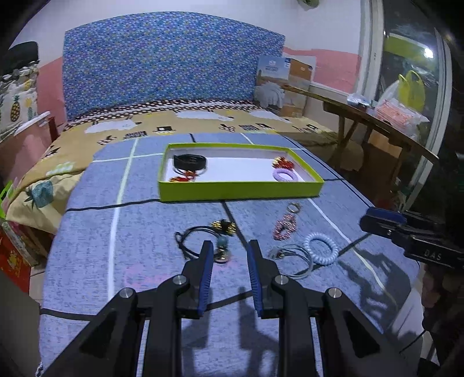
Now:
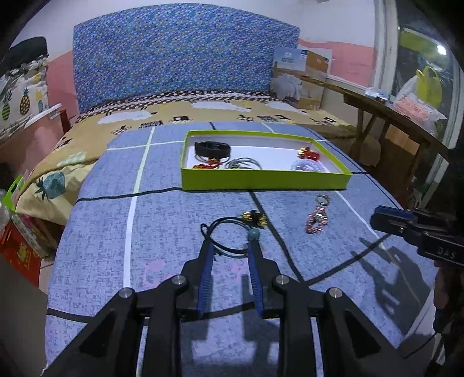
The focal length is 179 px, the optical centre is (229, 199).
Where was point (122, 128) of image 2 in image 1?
[108, 138]
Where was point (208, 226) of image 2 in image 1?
[181, 234]
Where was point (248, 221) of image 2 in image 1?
[218, 229]
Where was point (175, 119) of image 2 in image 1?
[158, 129]
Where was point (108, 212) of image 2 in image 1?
[93, 222]
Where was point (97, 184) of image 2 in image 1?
[84, 196]
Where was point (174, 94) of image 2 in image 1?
[159, 103]
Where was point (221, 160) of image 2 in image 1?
[197, 172]
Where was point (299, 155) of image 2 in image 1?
[273, 165]
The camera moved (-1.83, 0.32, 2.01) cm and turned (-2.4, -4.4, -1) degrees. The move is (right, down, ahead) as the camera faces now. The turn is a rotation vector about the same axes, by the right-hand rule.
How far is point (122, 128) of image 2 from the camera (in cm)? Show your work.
In image 1: (108, 138)
Lens distortion: too large to triangulate
Estimated depth ≈ 60.6 cm
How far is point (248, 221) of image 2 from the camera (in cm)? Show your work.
In image 1: (218, 229)
Lens distortion: small
Corrected for the turn = (218, 229) rotated by (2.4, 4.4, 1) degrees = (231, 221)
Disparity in x = 231 - 248 = -17 px
Pixels from centre = 231 - 229 = 2 px
Depth = (focal length · move right - pixels from centre · move ahead) / disparity = (179 · (-1.83) - 2 · 2.01) / (-17) = (-327.57 - 4.02) / (-17) = -331.59 / (-17) = 19.5 cm
